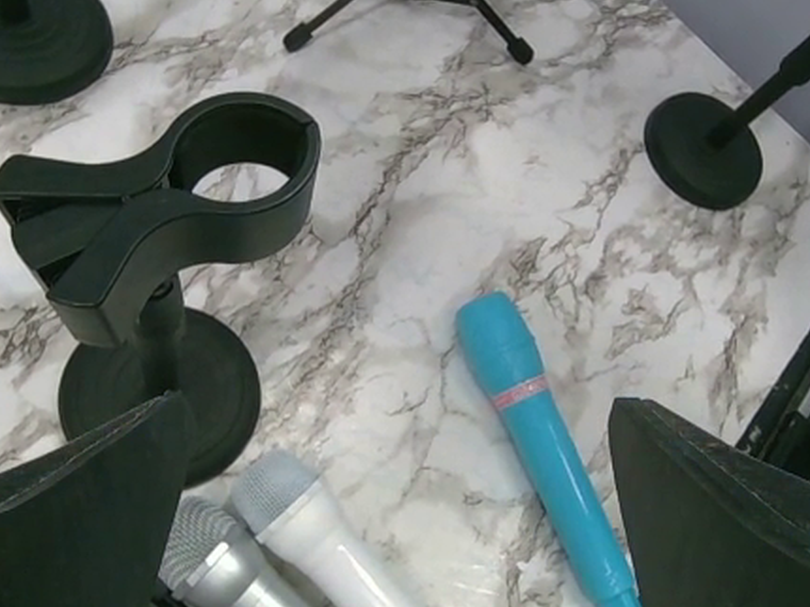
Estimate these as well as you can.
(1) Want the clip stand at (106, 232) farther from the image centre? Push it from which side, left or right?
Solution: right
(2) If this image were a map with north pointing up, which of the silver microphone at (215, 570) or the teal microphone at (496, 336) would lie further north?
Solution: the teal microphone
(3) After mirroring the image top-to-bottom, is the silver microphone at (215, 570) on the right or left side?
Solution: left
(4) Which answer, right or left, is the true side of the gripper where the teal microphone at (496, 336) sits in the camera view?
Solution: right
(5) Is the silver microphone at (215, 570) lost if only the left half of the frame is kept?
Solution: no
